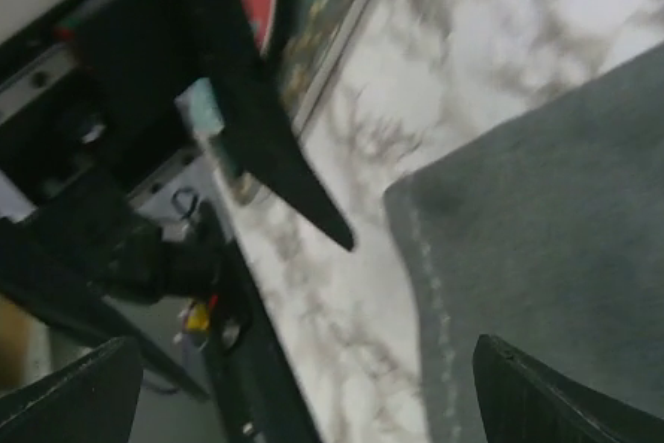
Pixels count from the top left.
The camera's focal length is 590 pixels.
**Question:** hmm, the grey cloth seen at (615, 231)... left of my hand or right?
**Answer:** Right

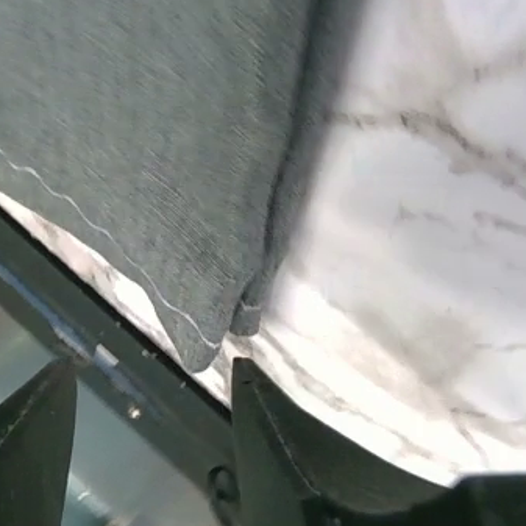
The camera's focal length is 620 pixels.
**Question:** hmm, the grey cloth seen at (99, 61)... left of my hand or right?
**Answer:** Left

